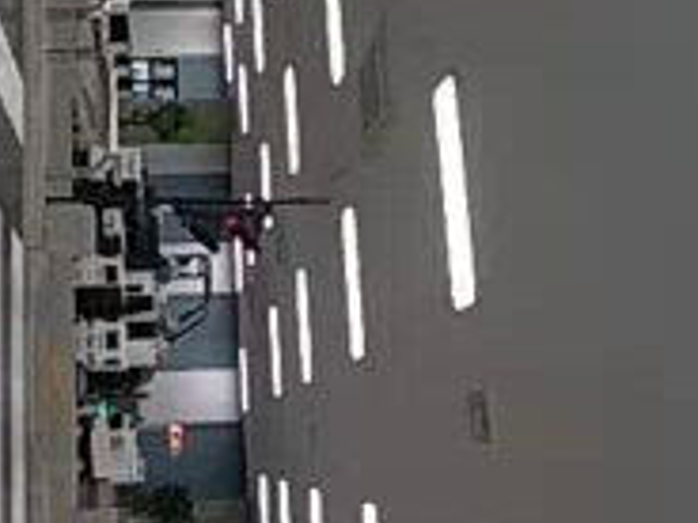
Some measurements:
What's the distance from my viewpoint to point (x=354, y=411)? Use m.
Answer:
6.980 m.
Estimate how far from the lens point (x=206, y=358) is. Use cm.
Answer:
1426.2 cm.
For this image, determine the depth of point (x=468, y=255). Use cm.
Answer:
448.7 cm.
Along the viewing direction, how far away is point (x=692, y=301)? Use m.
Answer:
2.729 m.
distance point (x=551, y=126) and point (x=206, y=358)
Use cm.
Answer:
1138.3 cm.
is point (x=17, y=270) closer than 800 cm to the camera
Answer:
Yes.
